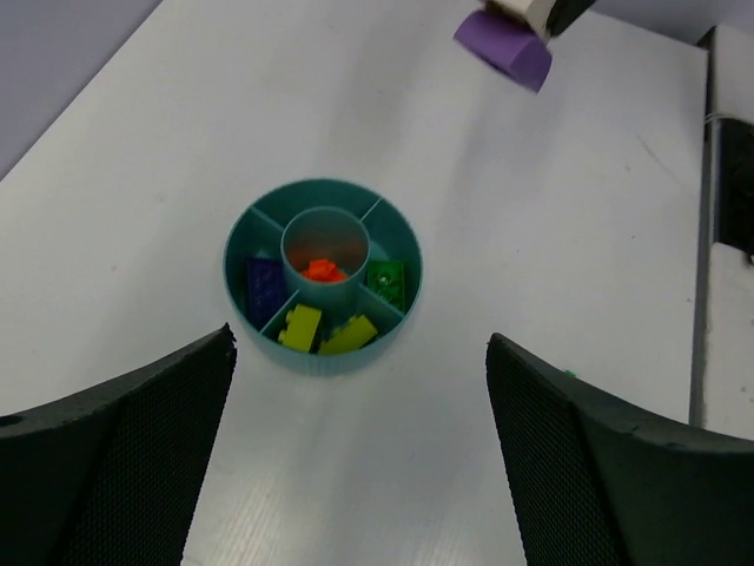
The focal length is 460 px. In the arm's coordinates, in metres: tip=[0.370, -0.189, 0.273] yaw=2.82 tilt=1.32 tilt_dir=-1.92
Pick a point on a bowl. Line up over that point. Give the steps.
Bowl: at (324, 360)
Where the gripper would land: (339, 438)
Error right in the image ~ -0.014 m
Error up in the image ~ 0.042 m
Image right, in the arm's axes = (cos(yaw), sin(yaw)) = (cos(2.82), sin(2.82)) = (-0.949, 0.316)
Image up, in the arm's axes = (-sin(yaw), cos(yaw)) = (-0.316, -0.949)
Move = error right * image right + error up * image up = -0.014 * (-0.949, 0.316) + 0.042 * (-0.316, -0.949) = (0.000, -0.044) m
Goal = tip + move = (0.370, -0.189) + (0.000, -0.044) = (0.370, -0.233) m
Length of the move = sqrt(0.000**2 + (-0.044)**2) = 0.044 m
Lined up before moving (within 0.02 m)? 0.044 >= 0.02, so no
